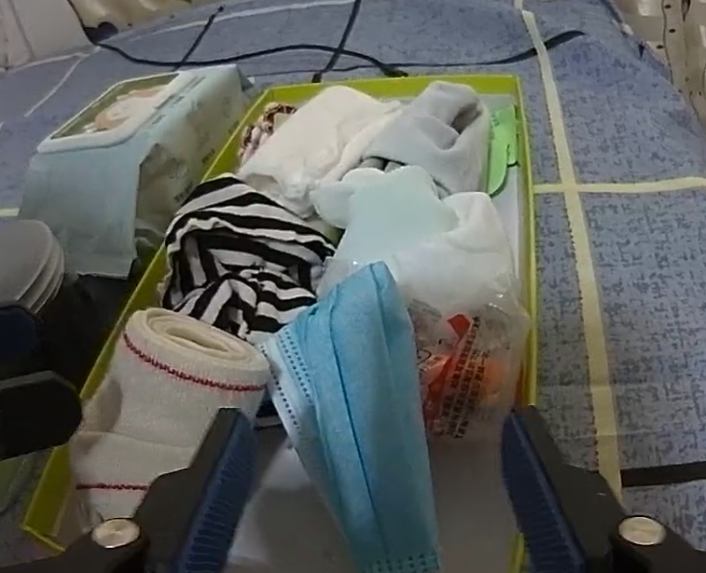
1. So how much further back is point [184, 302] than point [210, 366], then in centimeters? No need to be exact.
5 cm
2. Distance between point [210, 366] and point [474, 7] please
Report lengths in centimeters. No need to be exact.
41 cm
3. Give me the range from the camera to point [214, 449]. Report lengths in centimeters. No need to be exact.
10 cm
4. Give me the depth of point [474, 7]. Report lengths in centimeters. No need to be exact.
43 cm
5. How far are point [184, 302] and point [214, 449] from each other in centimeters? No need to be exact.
10 cm
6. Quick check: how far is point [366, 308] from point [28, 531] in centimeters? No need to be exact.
13 cm
